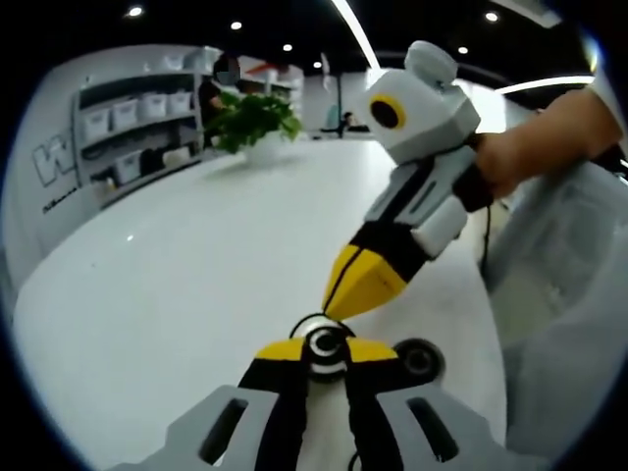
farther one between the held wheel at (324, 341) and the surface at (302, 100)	the surface at (302, 100)
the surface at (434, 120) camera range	3.7 inches
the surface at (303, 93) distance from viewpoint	165.8 inches
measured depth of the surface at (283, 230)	11.5 inches
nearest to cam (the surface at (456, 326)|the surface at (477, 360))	the surface at (477, 360)
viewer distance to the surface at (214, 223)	12.7 inches
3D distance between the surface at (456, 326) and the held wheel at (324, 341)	4.7 inches
